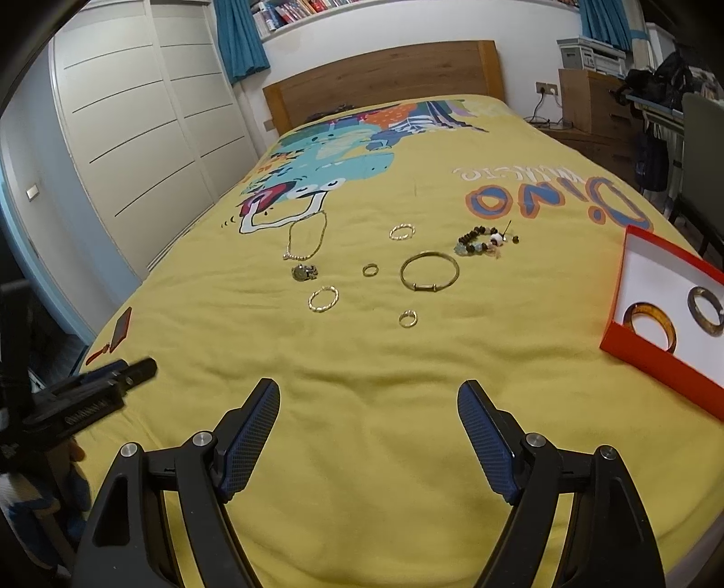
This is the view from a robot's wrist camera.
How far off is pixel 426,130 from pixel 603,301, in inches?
39.1 in
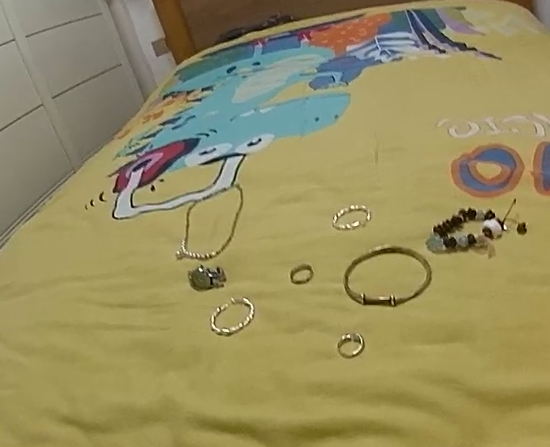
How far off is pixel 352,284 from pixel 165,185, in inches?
17.1 in
